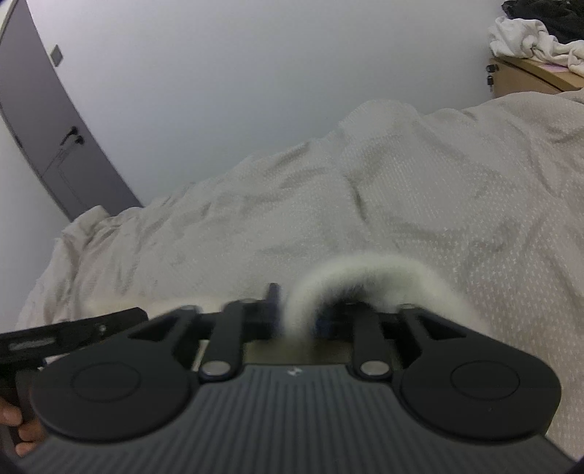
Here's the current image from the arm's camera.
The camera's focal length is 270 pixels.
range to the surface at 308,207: 40.1 cm
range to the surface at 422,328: 7.2 cm
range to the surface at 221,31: 72.7 cm
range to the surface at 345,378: 5.3 cm
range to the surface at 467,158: 32.4 cm
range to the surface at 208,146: 105.7 cm
